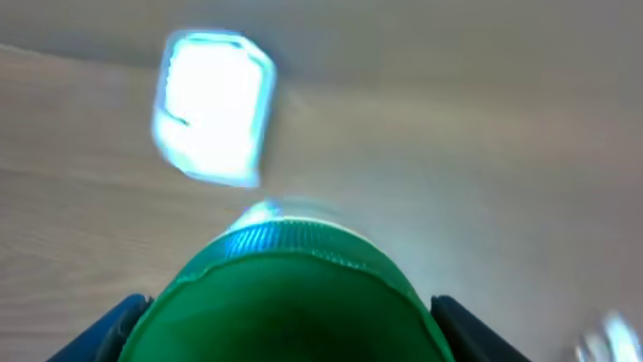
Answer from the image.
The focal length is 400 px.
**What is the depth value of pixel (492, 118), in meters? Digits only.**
0.423

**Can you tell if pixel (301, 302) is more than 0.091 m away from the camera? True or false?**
false

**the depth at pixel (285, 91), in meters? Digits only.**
0.449

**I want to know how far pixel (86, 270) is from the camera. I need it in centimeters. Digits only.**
37.9

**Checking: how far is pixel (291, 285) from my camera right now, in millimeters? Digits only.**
68

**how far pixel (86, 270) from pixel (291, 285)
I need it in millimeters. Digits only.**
391

